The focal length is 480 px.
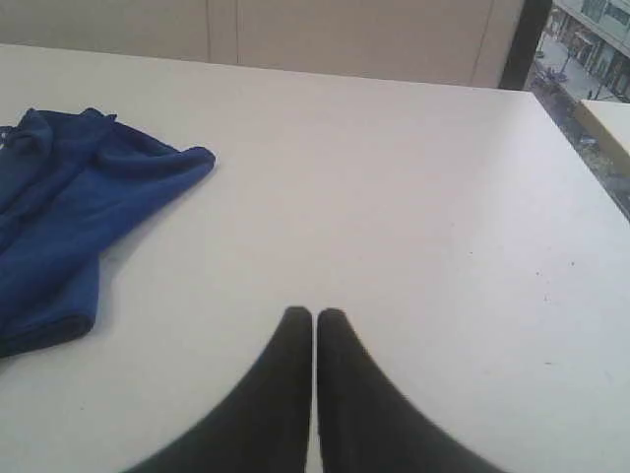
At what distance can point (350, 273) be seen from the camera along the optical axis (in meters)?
0.365

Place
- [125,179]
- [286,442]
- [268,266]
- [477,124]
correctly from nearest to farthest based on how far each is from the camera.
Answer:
[286,442] < [268,266] < [125,179] < [477,124]

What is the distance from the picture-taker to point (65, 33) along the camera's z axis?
73.0 cm

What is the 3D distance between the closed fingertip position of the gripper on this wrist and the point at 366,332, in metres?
0.207

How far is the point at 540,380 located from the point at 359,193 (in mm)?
219

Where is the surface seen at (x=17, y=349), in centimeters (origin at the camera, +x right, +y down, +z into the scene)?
(-17.5, 7.9, 29.0)

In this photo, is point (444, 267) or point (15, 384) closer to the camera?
point (15, 384)

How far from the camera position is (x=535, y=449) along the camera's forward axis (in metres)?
0.260

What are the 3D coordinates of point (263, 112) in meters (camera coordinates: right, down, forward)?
(-0.061, -0.125, 0.586)

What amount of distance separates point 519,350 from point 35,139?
1.372ft

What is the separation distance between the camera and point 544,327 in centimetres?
33.2

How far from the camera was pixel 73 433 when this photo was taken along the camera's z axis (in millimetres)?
254

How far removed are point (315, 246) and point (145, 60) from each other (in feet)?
1.567

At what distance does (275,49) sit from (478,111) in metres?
0.311

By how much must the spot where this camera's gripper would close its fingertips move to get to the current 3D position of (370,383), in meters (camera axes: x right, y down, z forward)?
(0.010, -0.003, -0.038)

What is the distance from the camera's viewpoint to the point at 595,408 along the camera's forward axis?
0.927 feet

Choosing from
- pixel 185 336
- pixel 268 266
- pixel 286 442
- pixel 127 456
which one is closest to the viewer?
pixel 286 442

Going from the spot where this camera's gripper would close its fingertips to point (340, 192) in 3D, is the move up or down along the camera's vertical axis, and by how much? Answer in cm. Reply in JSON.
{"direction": "up", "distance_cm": 5.4}

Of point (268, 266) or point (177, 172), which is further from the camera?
point (177, 172)

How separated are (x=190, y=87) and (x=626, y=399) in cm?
56.3

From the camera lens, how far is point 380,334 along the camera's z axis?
31.9cm

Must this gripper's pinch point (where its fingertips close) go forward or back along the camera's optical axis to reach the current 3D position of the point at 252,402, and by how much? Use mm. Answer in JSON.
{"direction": "back", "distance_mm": 44}

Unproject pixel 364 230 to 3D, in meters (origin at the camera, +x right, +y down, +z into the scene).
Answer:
(0.043, 0.012, 0.408)

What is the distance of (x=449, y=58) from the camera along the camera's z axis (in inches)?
29.63

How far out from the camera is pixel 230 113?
0.579 metres

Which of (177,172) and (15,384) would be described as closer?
(15,384)

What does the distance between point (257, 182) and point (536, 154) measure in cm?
30.9
